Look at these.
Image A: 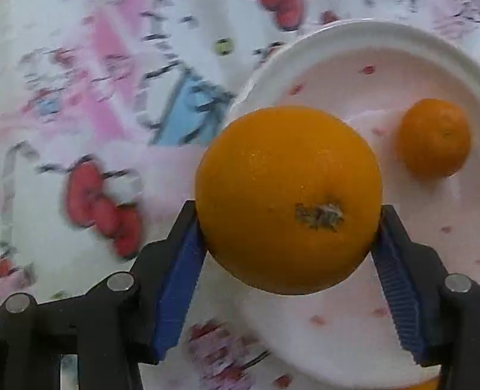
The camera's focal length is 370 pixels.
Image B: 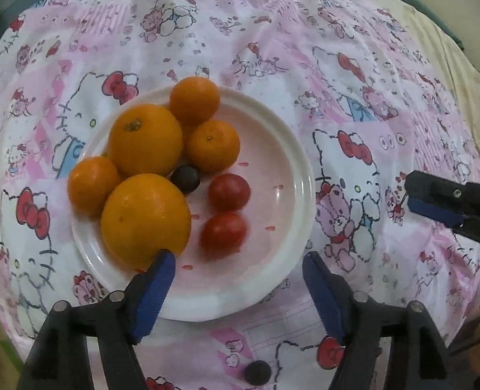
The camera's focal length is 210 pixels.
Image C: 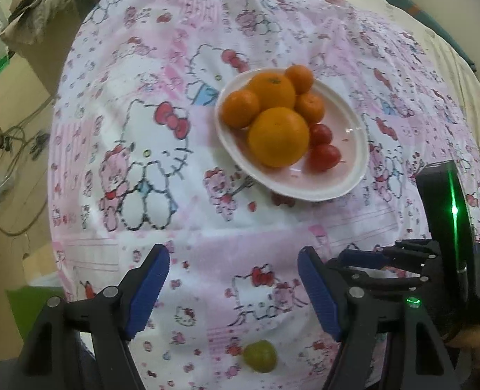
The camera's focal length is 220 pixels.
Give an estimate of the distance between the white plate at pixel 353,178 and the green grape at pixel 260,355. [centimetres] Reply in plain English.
The straight-line distance between the white plate at pixel 353,178 and the green grape at pixel 260,355 is 21.0 centimetres.
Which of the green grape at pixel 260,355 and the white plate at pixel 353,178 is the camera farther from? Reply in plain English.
Comparing the white plate at pixel 353,178 and the green grape at pixel 260,355, the more distant object is the white plate.
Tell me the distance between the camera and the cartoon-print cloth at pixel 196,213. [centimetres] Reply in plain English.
Measured from the camera, the cartoon-print cloth at pixel 196,213 is 19.3 centimetres away.
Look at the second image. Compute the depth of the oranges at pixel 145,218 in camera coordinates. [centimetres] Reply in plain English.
The camera is separated from the oranges at pixel 145,218 by 11.5 centimetres.
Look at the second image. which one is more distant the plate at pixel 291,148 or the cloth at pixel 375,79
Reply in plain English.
Comparing how far the plate at pixel 291,148 and the cloth at pixel 375,79 are from the camera, the farther is the cloth.
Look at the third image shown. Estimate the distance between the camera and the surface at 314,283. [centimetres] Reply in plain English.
From the lens, the surface at 314,283 is about 8.9 centimetres away.
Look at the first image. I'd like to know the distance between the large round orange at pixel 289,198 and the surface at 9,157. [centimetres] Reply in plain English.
Between the large round orange at pixel 289,198 and the surface at 9,157, the distance is 13.7 centimetres.
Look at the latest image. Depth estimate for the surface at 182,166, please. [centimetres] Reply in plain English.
From the lens, the surface at 182,166 is about 20.3 centimetres away.
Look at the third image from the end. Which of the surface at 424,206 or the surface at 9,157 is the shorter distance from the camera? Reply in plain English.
Between the surface at 424,206 and the surface at 9,157, the one that comes first in depth is the surface at 9,157.
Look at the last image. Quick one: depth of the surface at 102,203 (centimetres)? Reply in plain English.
The photo places the surface at 102,203 at a depth of 17.7 centimetres.
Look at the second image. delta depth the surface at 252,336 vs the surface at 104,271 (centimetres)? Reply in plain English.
Behind the surface at 104,271, at a greater camera distance, sits the surface at 252,336, by 2.4 centimetres.
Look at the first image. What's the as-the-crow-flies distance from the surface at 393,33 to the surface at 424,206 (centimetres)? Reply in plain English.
The Euclidean distance from the surface at 393,33 to the surface at 424,206 measures 10.4 centimetres.
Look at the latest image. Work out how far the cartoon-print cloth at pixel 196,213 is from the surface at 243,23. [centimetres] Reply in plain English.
The distance of the cartoon-print cloth at pixel 196,213 from the surface at 243,23 is about 36.6 centimetres.
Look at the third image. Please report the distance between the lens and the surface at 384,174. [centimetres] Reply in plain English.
The distance from the camera to the surface at 384,174 comes out to 25.7 centimetres.
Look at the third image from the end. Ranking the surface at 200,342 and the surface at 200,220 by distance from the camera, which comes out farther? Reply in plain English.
Comparing how far the surface at 200,342 and the surface at 200,220 are from the camera, the farther is the surface at 200,342.
